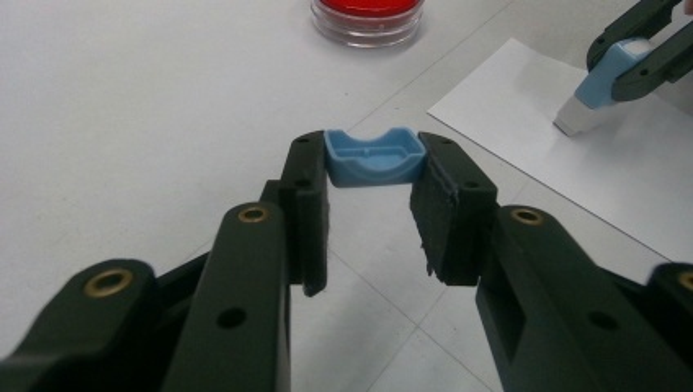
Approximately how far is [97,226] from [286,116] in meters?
0.11

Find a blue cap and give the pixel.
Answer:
(375, 155)

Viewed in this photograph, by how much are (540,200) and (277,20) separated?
21.6 cm

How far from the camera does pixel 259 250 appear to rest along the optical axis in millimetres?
67

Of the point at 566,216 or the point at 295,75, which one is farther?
the point at 295,75

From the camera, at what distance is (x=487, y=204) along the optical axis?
84mm

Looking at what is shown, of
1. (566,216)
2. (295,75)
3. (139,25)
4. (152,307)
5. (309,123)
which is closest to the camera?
(152,307)

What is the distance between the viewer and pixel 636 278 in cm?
15.5

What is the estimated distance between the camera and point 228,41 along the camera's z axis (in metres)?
0.24

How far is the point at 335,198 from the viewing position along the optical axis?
0.18 metres

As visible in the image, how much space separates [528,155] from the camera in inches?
7.62

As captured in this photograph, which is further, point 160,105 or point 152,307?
point 160,105

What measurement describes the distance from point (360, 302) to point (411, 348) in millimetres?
26

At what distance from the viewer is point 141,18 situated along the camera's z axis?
10.13 inches

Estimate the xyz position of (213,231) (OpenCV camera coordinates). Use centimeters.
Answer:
(-6.1, 1.6, 16.3)

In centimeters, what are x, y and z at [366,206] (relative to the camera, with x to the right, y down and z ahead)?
(1.0, 0.5, 17.3)

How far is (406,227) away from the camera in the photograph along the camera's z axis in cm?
16.7

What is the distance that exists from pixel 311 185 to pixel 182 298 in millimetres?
36
